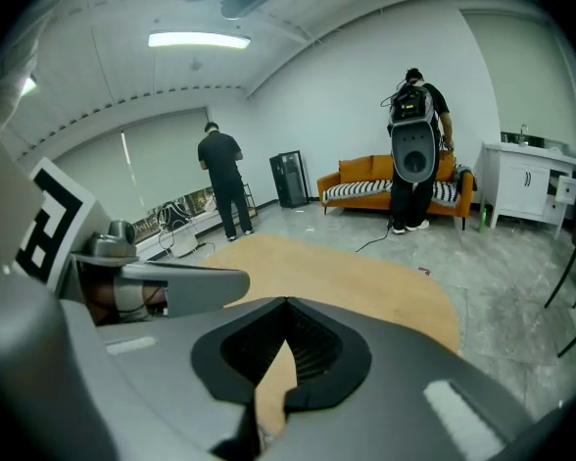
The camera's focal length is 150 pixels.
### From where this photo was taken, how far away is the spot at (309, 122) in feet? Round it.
Approximately 7 feet.

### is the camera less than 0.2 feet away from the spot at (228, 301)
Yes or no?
No.

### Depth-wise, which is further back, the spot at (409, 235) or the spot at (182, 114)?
The spot at (182, 114).

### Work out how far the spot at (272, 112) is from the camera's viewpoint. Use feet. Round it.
Approximately 8 feet.

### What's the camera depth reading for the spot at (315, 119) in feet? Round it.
Approximately 7 feet.

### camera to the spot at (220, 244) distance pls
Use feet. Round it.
Approximately 7 feet.

